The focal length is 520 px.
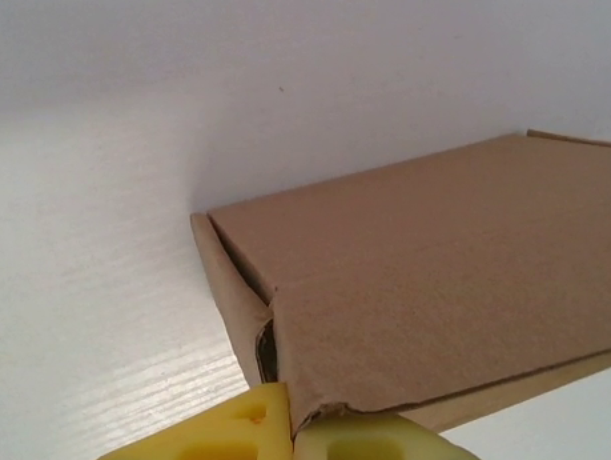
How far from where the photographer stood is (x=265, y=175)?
0.673 feet

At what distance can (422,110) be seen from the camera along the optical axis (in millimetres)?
219

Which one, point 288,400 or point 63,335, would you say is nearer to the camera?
point 288,400

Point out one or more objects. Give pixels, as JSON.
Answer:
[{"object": "paper box", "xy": [463, 258]}]

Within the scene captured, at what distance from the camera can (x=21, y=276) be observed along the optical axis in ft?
0.61

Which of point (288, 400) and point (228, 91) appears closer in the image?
point (288, 400)

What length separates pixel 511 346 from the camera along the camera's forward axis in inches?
3.62

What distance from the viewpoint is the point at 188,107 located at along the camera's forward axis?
0.19 meters

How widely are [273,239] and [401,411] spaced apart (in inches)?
3.18

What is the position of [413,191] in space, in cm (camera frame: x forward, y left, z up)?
(17.6, -3.6, 1.3)

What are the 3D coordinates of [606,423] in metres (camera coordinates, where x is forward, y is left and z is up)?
(0.283, -0.159, -0.102)

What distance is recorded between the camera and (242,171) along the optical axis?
202mm

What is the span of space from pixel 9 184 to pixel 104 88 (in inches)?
1.87

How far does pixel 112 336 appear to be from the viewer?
19.9 centimetres

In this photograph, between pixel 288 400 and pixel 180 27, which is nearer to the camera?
pixel 288 400

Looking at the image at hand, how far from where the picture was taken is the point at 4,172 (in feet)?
0.58

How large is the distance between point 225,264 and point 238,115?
0.07 m

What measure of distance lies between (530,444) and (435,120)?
0.17 m
